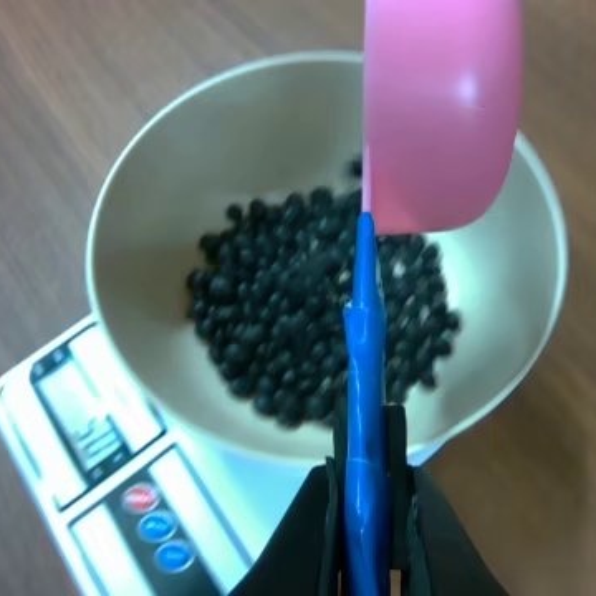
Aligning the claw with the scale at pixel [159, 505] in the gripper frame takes 91mm left and 103mm down.
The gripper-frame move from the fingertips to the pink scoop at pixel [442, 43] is 14mm right, 73mm up and 51mm forward.
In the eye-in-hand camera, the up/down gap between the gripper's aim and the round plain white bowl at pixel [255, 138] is 36mm up.
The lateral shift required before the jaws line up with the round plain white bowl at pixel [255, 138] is 54mm left.
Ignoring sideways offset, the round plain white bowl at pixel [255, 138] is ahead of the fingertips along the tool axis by 177mm.
